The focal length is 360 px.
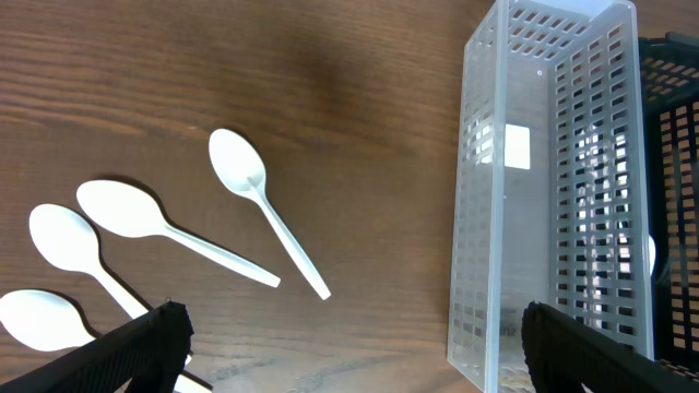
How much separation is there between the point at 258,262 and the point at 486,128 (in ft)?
0.727

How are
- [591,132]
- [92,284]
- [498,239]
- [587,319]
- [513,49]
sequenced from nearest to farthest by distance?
[498,239] → [92,284] → [587,319] → [591,132] → [513,49]

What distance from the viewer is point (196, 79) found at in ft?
1.035

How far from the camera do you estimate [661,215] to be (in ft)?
1.181

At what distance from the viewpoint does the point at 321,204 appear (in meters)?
0.319

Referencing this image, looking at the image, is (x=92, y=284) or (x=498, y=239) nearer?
(x=498, y=239)

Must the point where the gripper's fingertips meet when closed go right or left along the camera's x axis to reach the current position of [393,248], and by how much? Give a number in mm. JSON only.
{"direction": "right", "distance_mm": 38}

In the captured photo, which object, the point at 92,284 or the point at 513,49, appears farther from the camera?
the point at 513,49

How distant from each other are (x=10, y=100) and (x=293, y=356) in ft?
1.014

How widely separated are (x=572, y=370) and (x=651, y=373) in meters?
0.019

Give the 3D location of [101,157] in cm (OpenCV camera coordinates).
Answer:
(-20.7, -3.3, 29.0)

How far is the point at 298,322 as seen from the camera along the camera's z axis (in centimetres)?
29.8

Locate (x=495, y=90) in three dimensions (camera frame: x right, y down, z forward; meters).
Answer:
(0.113, -0.085, 0.280)

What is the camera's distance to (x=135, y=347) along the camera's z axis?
0.074 metres

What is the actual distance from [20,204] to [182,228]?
0.121 meters

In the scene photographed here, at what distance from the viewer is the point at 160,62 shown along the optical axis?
312 millimetres

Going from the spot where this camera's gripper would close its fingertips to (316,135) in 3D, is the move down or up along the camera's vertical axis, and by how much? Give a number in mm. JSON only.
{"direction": "up", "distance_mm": 90}

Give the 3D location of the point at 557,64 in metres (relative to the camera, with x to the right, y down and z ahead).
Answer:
(0.220, -0.142, 0.378)

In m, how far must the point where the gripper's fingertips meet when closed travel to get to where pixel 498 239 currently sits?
0.188

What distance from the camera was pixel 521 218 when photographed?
353mm

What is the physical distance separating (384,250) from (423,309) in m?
0.063

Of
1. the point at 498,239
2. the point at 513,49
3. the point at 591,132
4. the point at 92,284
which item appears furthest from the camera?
the point at 513,49

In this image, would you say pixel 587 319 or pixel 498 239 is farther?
pixel 587 319

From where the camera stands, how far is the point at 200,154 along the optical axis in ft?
1.002

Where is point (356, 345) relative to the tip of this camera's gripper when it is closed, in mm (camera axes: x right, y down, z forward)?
(4, 94, 209)

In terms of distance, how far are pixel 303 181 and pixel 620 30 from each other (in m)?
0.311

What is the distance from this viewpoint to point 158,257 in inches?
11.24
